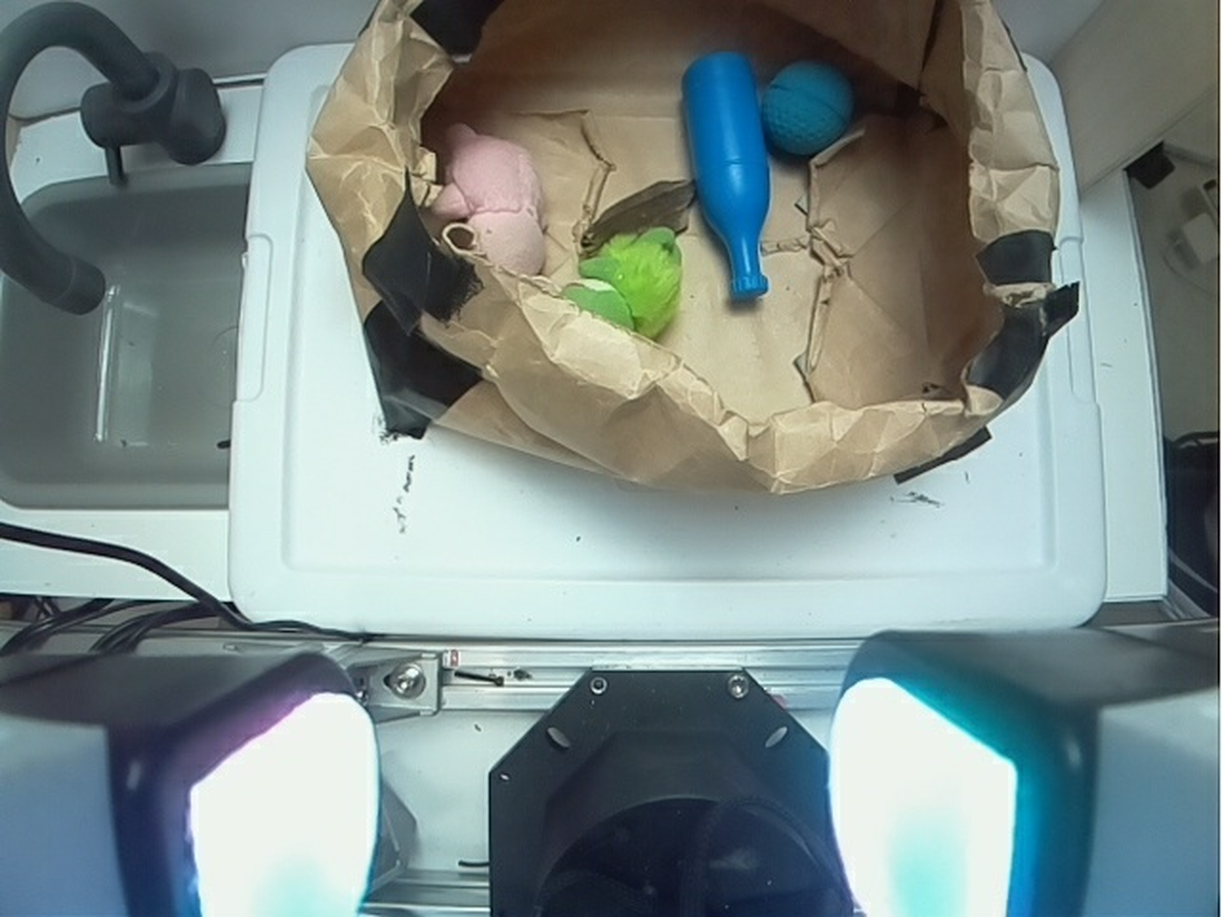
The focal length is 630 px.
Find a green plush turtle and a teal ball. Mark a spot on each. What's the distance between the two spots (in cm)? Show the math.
Green plush turtle: at (640, 276), depth ~ 25.8 cm
Teal ball: at (806, 107), depth ~ 26.7 cm
Difference in the image plane ~ 10.8 cm
Depth difference = 26.7 - 25.8 = 0.9 cm
Straight-line distance = sqrt(difference in the image plane**2 + depth difference**2) = sqrt(10.8**2 + 0.9**2) = 10.8 cm
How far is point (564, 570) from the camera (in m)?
0.286
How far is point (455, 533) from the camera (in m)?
0.289
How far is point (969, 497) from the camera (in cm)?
28.4
